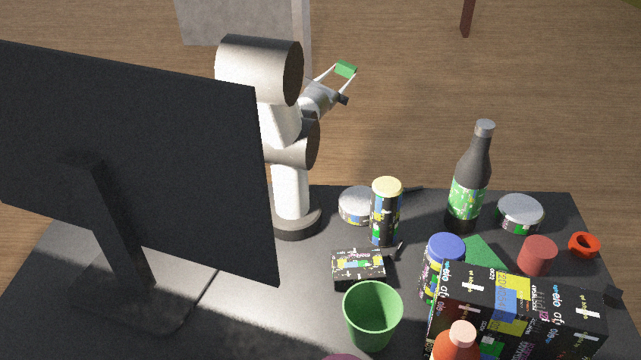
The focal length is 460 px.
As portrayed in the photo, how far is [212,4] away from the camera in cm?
272.3

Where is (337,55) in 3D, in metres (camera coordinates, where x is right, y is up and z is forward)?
(0.105, 0.750, 2.777)

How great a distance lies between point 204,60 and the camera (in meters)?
2.762

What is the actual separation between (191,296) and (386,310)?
0.319 m

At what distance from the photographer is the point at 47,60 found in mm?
520

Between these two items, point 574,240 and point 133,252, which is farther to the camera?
point 574,240

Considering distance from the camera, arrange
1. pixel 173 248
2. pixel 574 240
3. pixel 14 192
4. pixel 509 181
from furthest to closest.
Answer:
pixel 509 181
pixel 574 240
pixel 14 192
pixel 173 248

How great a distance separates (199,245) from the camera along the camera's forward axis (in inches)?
25.86

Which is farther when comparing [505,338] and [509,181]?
[509,181]

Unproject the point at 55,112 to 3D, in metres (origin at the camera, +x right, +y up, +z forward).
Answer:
(-0.329, 0.084, 0.577)

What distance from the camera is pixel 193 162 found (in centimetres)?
54.3

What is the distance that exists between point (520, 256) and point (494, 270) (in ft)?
0.721

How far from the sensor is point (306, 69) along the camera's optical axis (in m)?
2.168

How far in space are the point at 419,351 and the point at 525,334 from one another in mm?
168

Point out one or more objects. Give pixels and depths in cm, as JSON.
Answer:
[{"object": "cup", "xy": [372, 314], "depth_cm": 72.8}, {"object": "box", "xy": [356, 267], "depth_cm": 77.3}, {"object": "cube", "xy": [611, 295], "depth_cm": 72.8}, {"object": "can", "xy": [519, 214], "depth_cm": 85.0}]

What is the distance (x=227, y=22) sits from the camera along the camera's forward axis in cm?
278.7

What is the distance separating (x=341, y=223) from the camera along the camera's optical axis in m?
0.890

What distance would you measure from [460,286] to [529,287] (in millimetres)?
88
